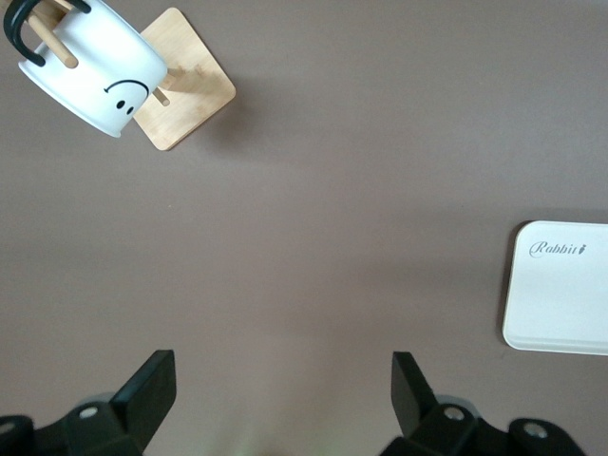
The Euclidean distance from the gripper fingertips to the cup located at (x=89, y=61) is 30.1 centimeters.
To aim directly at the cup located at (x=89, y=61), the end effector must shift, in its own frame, up.
